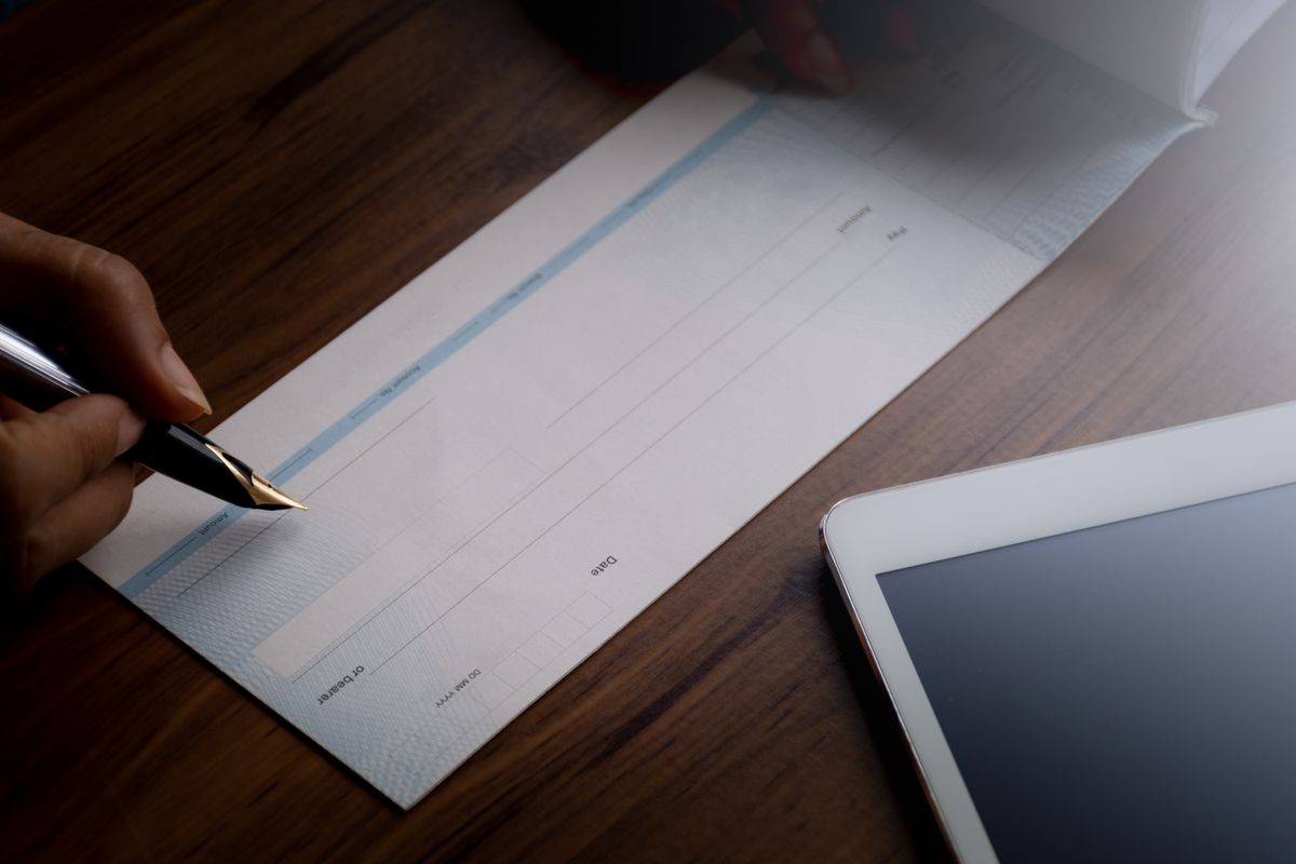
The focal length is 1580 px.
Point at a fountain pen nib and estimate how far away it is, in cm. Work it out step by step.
Location: (257, 485)
Endpoints: (207, 447), (307, 509)
Span in the image = sqrt((307 - 207)^2 + (509 - 447)^2) = 118 px
True span: about 2.2 cm
Distance = focal length * true span / span in the image = 1580 * 2.2 / 118 = 29.5 cm
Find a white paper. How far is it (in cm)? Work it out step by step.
Location: (616, 389)
Endpoints: (203, 653), (1090, 70)
Span in the image = sqrt((1090 - 203)^2 + (653 - 70)^2) = 1061 px
True span: about 21.0 cm
Distance = focal length * true span / span in the image = 1580 * 21.0 / 1061 = 31.3 cm
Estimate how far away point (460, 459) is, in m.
0.30
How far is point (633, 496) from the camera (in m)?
0.30
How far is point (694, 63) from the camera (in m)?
0.36
